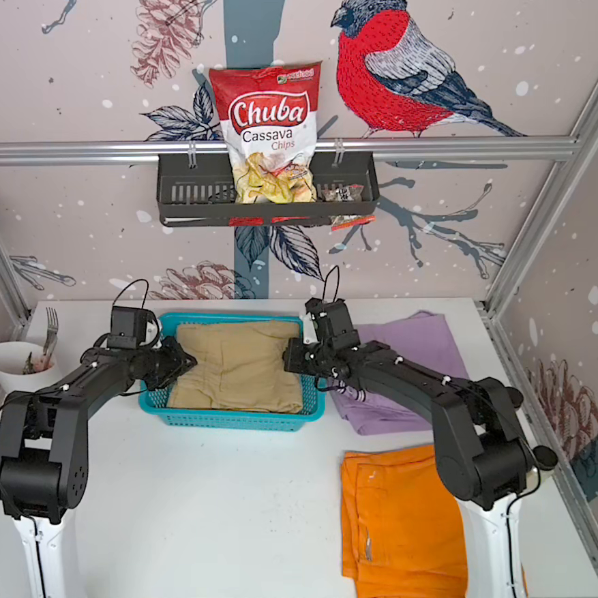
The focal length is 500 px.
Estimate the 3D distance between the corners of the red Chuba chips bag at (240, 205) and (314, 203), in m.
0.13
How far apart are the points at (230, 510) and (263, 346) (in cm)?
33.5
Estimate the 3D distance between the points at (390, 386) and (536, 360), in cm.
62.2
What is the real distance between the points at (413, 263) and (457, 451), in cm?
74.4
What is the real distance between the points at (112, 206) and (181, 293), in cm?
28.1
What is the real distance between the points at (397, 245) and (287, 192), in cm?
41.8
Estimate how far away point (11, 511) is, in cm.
55.9
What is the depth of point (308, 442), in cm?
99.8
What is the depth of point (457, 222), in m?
1.13
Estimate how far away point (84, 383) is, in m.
0.64
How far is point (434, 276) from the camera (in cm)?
123.4
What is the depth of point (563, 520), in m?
0.90
